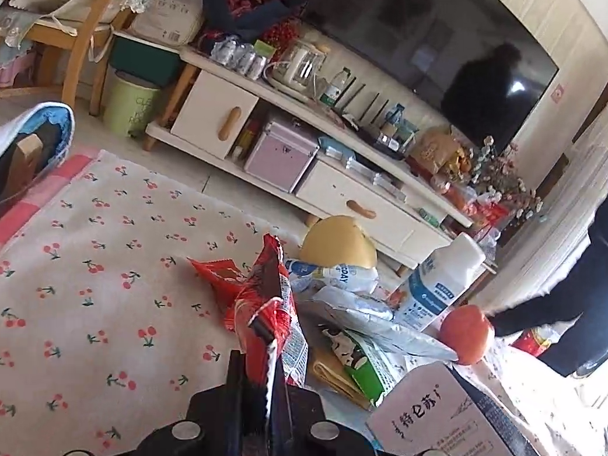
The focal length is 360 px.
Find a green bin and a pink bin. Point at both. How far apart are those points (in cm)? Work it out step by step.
Green bin: pixel (130, 96), depth ≈ 124.6 cm
Pink bin: pixel (285, 148), depth ≈ 129.0 cm
Offset in the image plane ≈ 65.6 cm
Depth offset = 129.0 − 124.6 = 4.4 cm
Straight-line distance = √(offset in the image plane² + depth offset²) = √(65.6² + 4.4²) = 65.7 cm
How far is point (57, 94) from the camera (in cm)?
135.6
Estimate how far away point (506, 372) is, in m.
0.471
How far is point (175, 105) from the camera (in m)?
1.262
